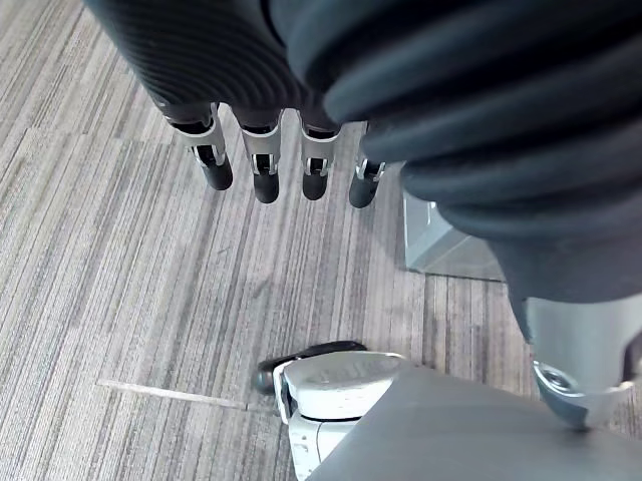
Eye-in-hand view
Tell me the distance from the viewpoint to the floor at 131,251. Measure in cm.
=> 52.3 centimeters.
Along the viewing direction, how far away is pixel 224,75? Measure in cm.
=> 8.5 centimeters.
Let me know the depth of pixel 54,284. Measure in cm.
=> 50.3 centimeters.
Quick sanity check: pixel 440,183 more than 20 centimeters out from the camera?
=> No.
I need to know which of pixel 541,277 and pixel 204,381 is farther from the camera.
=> Pixel 204,381.
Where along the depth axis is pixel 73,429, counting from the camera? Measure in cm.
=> 44.1 centimeters.
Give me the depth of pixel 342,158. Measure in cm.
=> 59.4 centimeters.
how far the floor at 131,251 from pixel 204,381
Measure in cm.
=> 25.7 centimeters.
